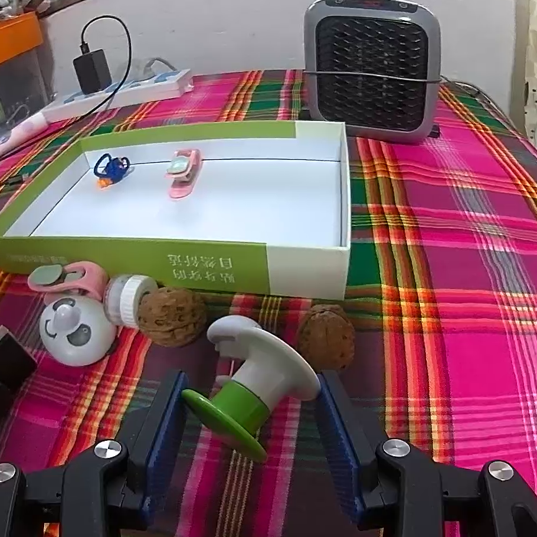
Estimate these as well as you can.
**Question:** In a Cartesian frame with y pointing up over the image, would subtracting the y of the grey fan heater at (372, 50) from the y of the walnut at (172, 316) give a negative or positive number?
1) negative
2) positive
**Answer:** 1

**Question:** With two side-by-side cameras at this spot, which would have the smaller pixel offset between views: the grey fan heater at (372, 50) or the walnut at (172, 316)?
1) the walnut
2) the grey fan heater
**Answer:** 2

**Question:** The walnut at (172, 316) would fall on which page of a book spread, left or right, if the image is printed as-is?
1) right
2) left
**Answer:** 2

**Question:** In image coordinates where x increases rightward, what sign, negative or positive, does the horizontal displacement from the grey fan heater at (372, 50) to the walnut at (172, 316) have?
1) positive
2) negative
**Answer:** 2

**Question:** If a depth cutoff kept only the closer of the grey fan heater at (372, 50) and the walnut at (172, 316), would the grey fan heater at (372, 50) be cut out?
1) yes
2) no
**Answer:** 1

